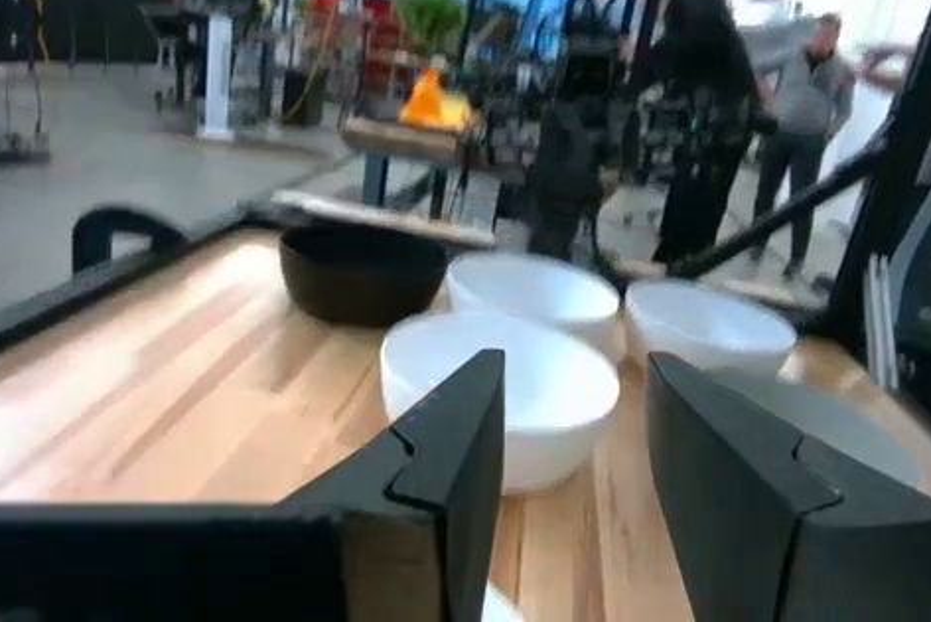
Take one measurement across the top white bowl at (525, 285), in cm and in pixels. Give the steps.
Real size ~ 16.3 cm
Edges: (448, 268), (617, 317)
Apparent size = sqrt((617 - 448)**2 + (317 - 268)**2) = 176 px
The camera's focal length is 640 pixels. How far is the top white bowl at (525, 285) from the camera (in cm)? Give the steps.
Distance from the camera = focal length * real size / apparent size = 640 * 16.3 / 176 = 59.3 cm
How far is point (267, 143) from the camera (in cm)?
545.4
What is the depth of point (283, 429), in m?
0.41
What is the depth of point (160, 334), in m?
0.49
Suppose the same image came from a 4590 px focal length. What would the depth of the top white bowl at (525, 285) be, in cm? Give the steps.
Distance from the camera = focal length * real size / apparent size = 4590 * 16.3 / 176 = 425.1 cm
